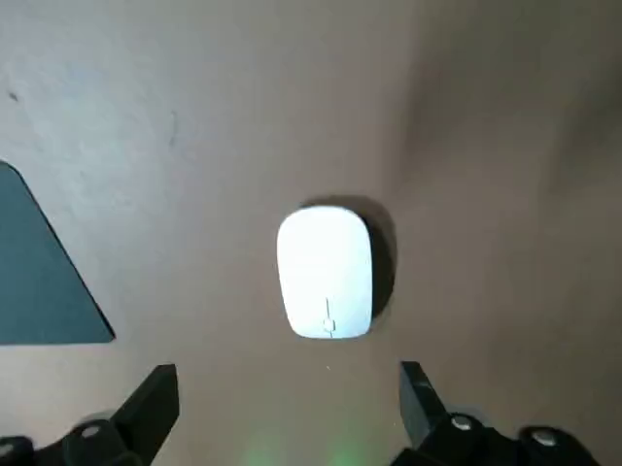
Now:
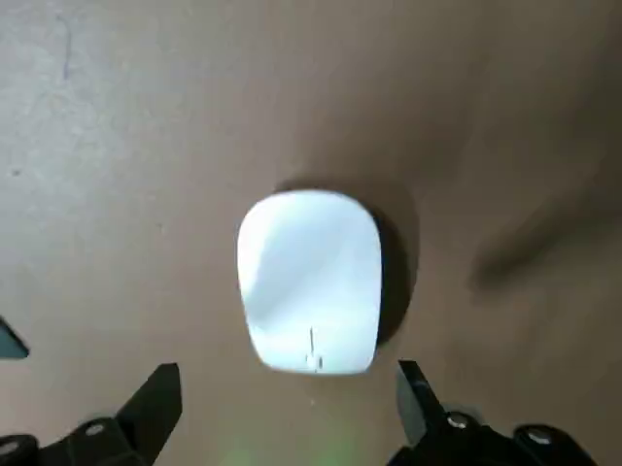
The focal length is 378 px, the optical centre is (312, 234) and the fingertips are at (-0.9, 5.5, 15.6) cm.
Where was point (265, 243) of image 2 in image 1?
[293, 244]
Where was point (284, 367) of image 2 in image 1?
[308, 334]
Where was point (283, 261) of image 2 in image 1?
[306, 254]
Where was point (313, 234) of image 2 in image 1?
[326, 235]
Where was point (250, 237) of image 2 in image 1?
[283, 240]
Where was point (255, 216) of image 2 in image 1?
[286, 225]
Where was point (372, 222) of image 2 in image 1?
[364, 227]
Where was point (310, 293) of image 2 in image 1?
[325, 276]
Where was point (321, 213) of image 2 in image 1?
[329, 222]
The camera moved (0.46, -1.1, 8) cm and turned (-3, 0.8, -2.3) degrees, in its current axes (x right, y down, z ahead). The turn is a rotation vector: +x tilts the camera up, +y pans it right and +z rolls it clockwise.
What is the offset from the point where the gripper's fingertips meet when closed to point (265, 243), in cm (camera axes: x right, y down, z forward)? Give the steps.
In image 1: (293, 244)
Lens distortion: small
With the camera's turn undone = (293, 244) rotated by (3, -0.8, 2.3) degrees = (288, 223)
Disparity in x = 288 - 265 = 23 px
Pixels from centre = 288 - 312 = -24 px
Depth = (focal length * move right - pixels from centre * move ahead) / disparity = (378 * 0.46 - (-24) * 8) / 23 = (173.88 - (-192)) / 23 = 365.88 / 23 = 15.9 cm
Right of the camera = (x - centre x) * depth / focal length = (265 - 312) * 15.9 / 378 = -2.0 cm
Down from the camera = (y - centre y) * depth / focal length = (243 - 234) * 15.9 / 378 = 0.4 cm
Offset = (right, down, depth) - fingertips = (-2.0, 0.4, 15.9) - (-0.9, 5.5, 15.6) = (-1.1, -5.1, 0.3) cm
Would the fingertips close on that exact spot? no
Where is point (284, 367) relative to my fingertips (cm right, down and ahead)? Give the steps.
In image 1: (308, 334)
Lens distortion: small
With the camera's turn undone = (308, 334) rotated by (3, -0.8, 2.3) degrees = (299, 313)
Disparity in y = 313 - 367 = -54 px
Pixels from centre = 313 - 234 = 79 px
Depth = (focal length * move down - pixels from centre * move ahead) / disparity = (378 * (-1.1) - 79 * 8) / (-54) = (-415.8 - 632) / (-54) = -1047.8 / (-54) = 19.4 cm
Right of the camera = (x - centre x) * depth / focal length = (284 - 312) * 19.4 / 378 = -1.4 cm
Down from the camera = (y - centre y) * depth / focal length = (367 - 234) * 19.4 / 378 = 6.8 cm
Offset = (right, down, depth) - fingertips = (-1.4, 6.8, 19.4) - (-0.9, 5.5, 15.6) = (-0.5, 1.3, 3.8) cm
Would the fingertips close on that exact spot? no
